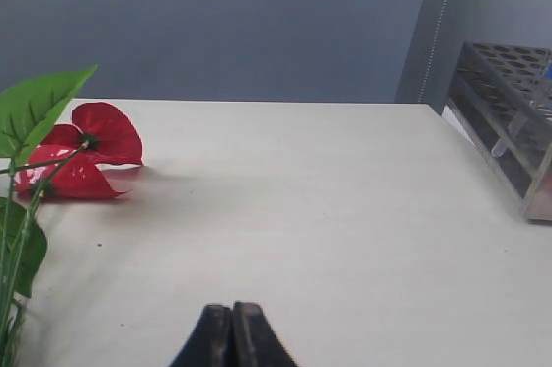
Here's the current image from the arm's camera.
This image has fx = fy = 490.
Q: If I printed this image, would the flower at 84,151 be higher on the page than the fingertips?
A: yes
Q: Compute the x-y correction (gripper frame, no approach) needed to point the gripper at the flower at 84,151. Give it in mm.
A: 134 mm left and 36 mm down
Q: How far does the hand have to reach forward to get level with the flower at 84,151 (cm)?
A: 34.1 cm
